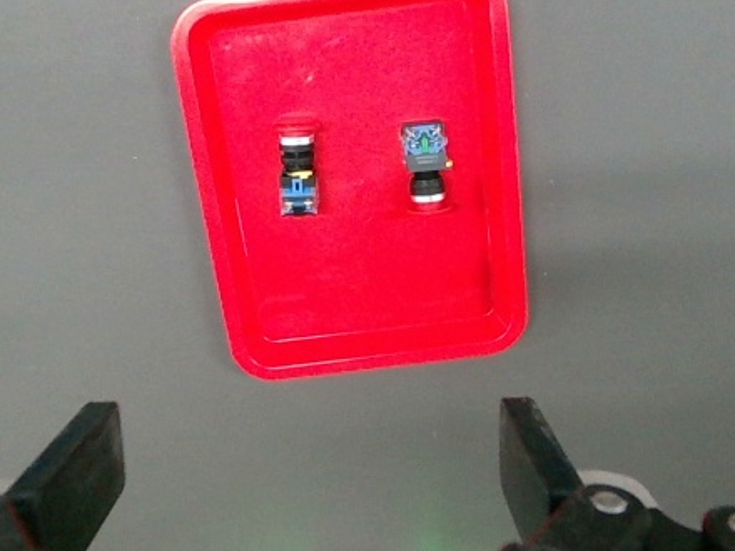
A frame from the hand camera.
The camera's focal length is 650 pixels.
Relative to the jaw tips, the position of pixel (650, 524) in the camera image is lower.
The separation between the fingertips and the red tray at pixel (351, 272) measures 42.5 centimetres.
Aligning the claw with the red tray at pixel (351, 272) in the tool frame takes 0.7 centimetres to the right and 4.3 centimetres down.
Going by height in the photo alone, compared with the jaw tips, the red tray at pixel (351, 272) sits higher.
